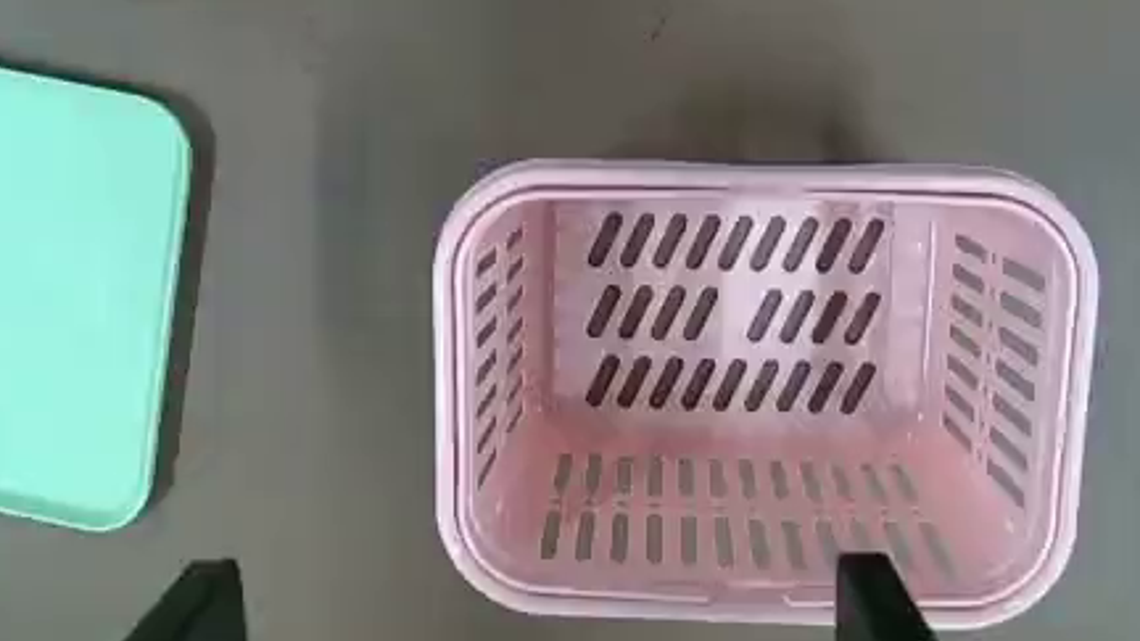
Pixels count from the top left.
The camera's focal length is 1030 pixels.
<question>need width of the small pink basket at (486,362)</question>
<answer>About 27.7 cm</answer>
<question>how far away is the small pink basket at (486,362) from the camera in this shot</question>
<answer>About 48.2 cm</answer>
